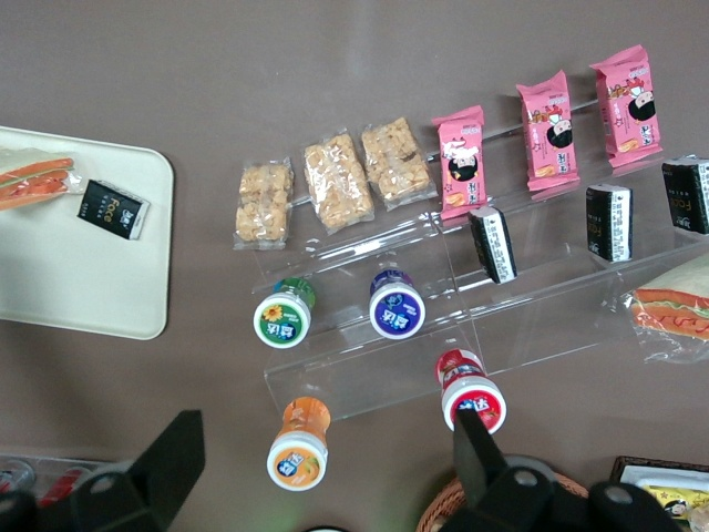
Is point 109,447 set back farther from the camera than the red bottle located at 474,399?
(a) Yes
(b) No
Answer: a
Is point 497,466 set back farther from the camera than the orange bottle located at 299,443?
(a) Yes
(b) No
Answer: b
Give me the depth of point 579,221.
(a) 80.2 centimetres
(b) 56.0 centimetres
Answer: b
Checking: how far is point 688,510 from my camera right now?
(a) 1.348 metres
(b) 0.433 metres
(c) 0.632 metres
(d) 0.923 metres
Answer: c
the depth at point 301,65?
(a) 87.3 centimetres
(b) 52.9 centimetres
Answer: b
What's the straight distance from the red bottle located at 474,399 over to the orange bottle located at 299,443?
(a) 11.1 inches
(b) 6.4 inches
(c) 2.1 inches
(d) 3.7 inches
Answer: b
